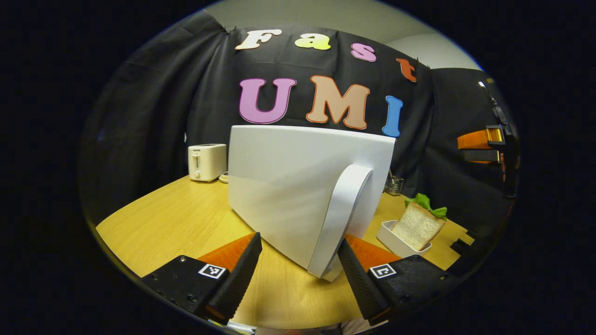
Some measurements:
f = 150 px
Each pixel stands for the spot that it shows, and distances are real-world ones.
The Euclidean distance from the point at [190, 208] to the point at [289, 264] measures 298 mm.
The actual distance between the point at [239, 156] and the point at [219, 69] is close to 829 mm.
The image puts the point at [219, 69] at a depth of 605 mm.
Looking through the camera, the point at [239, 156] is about 273 mm away.
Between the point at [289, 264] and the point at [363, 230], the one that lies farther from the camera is the point at [289, 264].
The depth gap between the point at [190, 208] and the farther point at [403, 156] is 462 mm.
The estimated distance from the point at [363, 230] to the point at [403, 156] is 907 mm.
